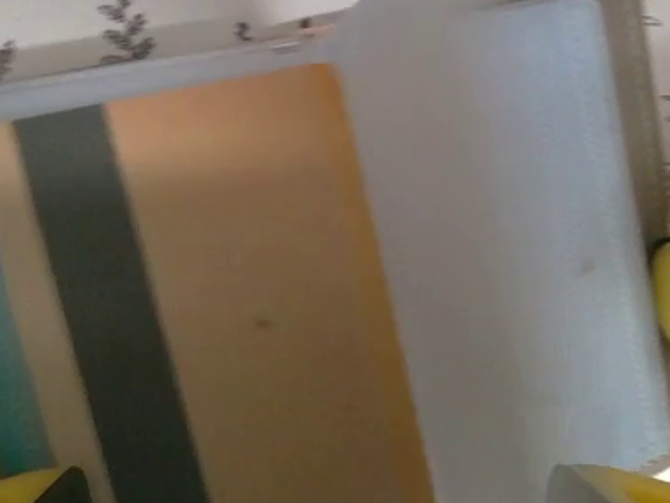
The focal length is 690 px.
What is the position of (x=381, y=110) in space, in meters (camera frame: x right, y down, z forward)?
(0.008, -0.025, 0.120)

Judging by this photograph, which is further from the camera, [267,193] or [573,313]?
[573,313]

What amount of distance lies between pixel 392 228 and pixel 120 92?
50 millimetres

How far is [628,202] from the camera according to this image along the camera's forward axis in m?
0.14

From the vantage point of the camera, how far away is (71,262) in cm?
9.7

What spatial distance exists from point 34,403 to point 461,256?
0.07 metres

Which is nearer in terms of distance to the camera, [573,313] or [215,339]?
[215,339]

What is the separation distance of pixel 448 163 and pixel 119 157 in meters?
0.06

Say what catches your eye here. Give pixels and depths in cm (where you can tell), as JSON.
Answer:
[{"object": "card holder", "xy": [513, 212]}, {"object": "orange credit card", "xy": [247, 336], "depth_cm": 10.7}]

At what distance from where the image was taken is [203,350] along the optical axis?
0.343ft

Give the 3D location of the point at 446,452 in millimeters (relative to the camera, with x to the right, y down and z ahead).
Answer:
(20, 36, 126)

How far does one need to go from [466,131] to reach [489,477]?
0.06 metres

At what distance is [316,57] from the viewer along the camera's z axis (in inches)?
4.67

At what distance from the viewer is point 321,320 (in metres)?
0.11

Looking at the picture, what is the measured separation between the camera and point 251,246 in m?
0.11

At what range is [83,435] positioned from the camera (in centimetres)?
9.7

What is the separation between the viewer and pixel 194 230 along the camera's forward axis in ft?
0.34
